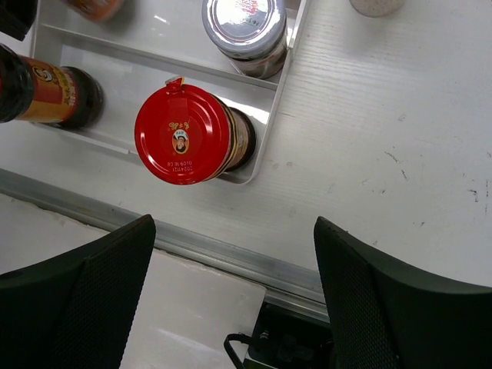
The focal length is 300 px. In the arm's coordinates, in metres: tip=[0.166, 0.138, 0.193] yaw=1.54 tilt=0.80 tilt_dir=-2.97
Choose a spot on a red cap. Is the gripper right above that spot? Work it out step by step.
Red cap: pixel (182, 133)
Where the gripper would land: (274, 186)
Offset right in the image ≈ -0.043 m
Offset up in the image ≈ 0.047 m
Image right, in the arm's axes = (cos(yaw), sin(yaw)) = (cos(1.54), sin(1.54)) = (0.031, 1.000)
Image up, in the arm's axes = (-sin(yaw), cos(yaw)) = (-1.000, 0.031)
Move = offset right × image right + offset up × image up = -0.043 × (0.031, 1.000) + 0.047 × (-1.000, 0.031) = (-0.048, -0.042) m
New position = tip + move = (0.166, 0.138) + (-0.048, -0.042) = (0.118, 0.096) m
Length of the move = √((-0.048)² + (-0.042)²) = 0.064 m
Lined up (within 0.02 m)? 0.064 ≥ 0.02, so no
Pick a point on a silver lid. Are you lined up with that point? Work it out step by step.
Silver lid: pixel (244, 28)
Where the gripper would land: (274, 186)
Offset right in the image ≈ -0.013 m
Offset up in the image ≈ 0.125 m
Image right, in the arm's axes = (cos(yaw), sin(yaw)) = (cos(1.54), sin(1.54)) = (0.031, 1.000)
Image up, in the arm's axes = (-sin(yaw), cos(yaw)) = (-1.000, 0.031)
Move = offset right × image right + offset up × image up = -0.013 × (0.031, 1.000) + 0.125 × (-1.000, 0.031) = (-0.125, -0.009) m
New position = tip + move = (0.166, 0.138) + (-0.125, -0.009) = (0.041, 0.129) m
Length of the move = √((-0.125)² + (-0.009)²) = 0.125 m
Lined up (within 0.02 m)? 0.125 ≥ 0.02, so no
